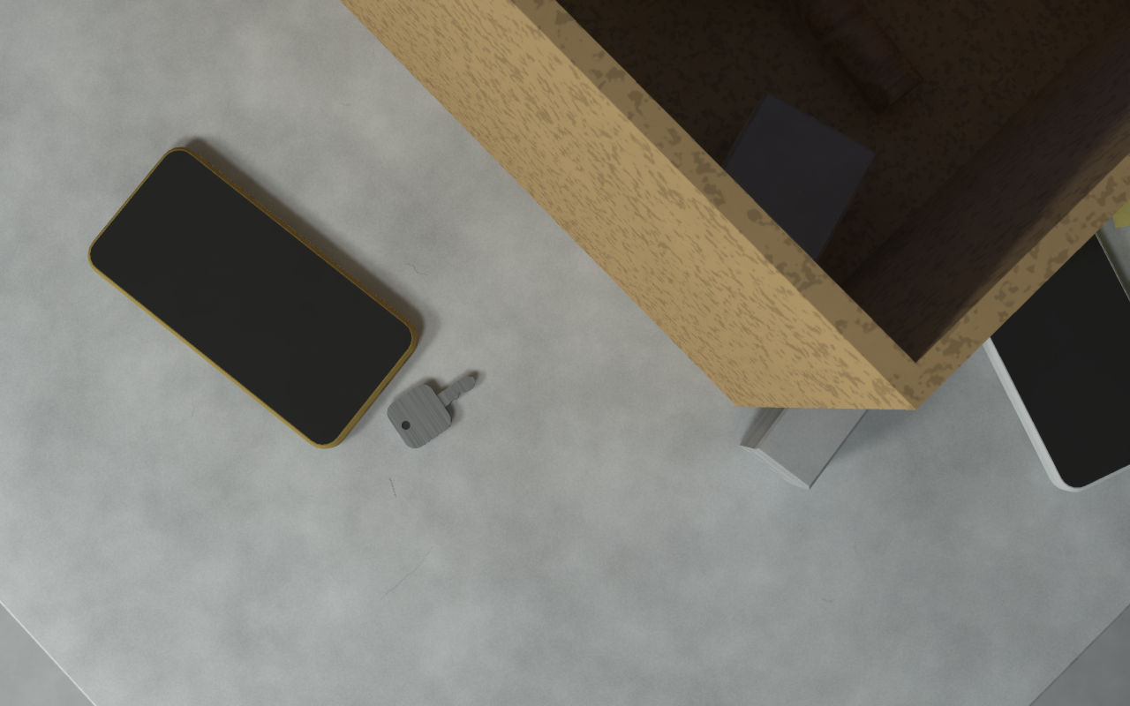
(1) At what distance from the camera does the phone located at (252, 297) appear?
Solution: The depth is 0.418 m.
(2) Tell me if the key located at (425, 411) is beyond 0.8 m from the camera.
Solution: No.
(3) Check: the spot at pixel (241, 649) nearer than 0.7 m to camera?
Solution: Yes.
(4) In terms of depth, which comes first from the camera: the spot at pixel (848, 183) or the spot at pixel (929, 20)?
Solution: The spot at pixel (848, 183) is nearer the lens.
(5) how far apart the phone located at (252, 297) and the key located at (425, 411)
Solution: They're about 0.095 m apart.
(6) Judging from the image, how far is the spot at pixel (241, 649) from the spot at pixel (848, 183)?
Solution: About 0.336 m apart.
